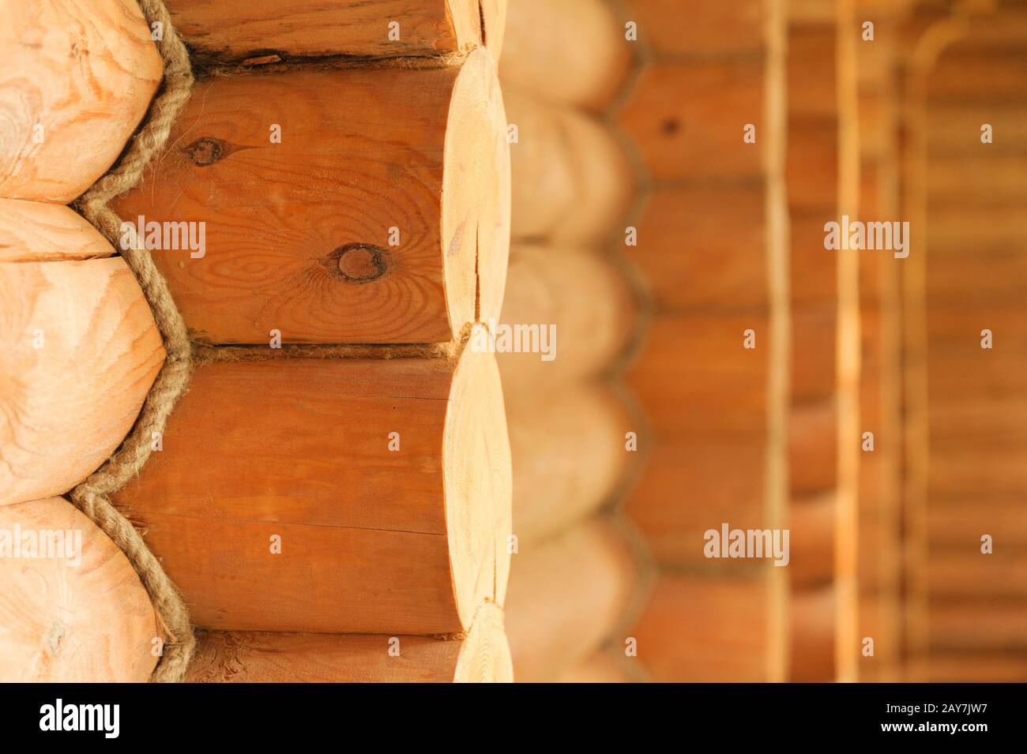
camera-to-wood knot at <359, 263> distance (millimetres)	1158
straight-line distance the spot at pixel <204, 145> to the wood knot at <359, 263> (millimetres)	145
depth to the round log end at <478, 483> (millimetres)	1238
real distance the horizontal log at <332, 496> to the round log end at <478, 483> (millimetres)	126
